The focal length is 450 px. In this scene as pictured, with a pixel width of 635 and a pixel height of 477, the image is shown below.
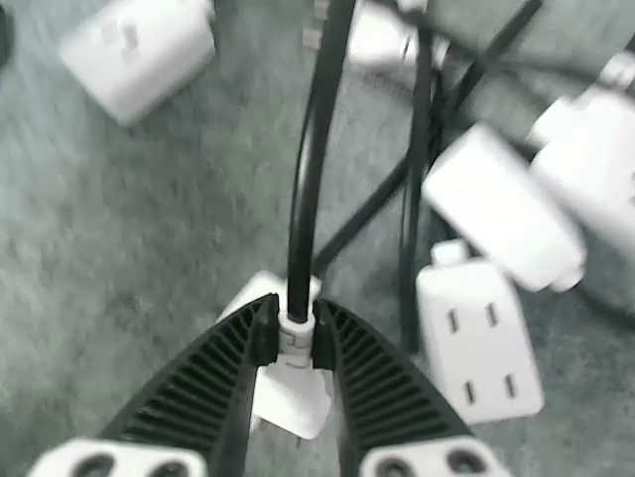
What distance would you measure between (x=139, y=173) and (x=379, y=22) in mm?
106

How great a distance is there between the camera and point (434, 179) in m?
0.133

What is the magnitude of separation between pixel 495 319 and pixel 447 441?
67 millimetres

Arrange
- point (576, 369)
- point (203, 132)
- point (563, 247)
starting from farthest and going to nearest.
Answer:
point (203, 132), point (576, 369), point (563, 247)

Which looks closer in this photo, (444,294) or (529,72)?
(444,294)

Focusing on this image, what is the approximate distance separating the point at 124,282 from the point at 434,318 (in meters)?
0.115

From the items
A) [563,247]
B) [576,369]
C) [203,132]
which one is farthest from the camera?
[203,132]

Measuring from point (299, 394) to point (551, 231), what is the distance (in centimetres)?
8.8

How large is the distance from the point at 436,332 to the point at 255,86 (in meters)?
0.112

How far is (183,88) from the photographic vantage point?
17.7cm

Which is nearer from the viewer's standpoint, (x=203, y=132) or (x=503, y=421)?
(x=503, y=421)

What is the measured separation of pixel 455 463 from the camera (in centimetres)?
7.5

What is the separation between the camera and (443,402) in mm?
89

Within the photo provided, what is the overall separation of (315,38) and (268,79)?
24 mm

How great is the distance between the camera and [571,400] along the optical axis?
15.0cm

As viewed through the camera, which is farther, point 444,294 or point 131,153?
point 131,153

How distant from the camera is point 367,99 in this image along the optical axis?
16.8 centimetres

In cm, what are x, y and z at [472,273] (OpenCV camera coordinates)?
(4.6, 1.1, 14.0)

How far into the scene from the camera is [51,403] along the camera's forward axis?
170 millimetres

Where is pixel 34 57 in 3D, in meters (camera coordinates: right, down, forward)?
(-0.122, -0.076, 0.186)

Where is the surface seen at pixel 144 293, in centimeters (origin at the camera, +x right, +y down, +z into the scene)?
(-6.9, 2.1, 17.0)

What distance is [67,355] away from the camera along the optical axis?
17.1cm

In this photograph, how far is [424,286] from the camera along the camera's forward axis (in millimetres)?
143
